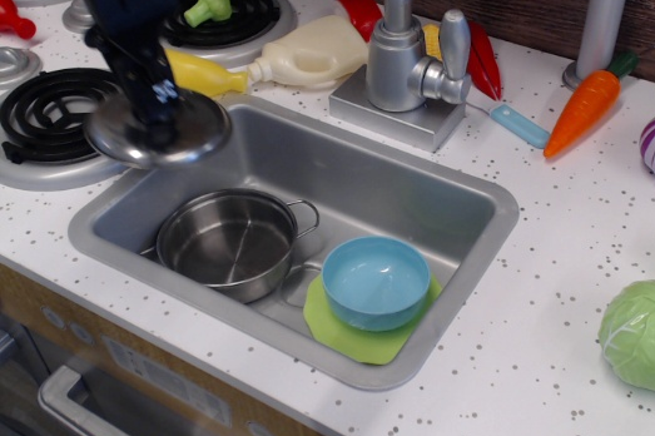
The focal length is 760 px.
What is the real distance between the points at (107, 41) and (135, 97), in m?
0.042
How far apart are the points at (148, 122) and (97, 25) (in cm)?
6.3
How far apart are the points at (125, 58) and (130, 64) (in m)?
0.007
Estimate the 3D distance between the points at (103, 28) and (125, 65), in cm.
2.3
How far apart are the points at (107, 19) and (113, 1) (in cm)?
1.1
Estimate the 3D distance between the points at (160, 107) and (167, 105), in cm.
0.4
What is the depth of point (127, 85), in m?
0.439
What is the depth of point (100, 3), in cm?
41.3
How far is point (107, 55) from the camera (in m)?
0.462
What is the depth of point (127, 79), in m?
0.436
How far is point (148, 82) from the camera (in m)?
0.425
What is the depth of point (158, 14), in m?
0.435
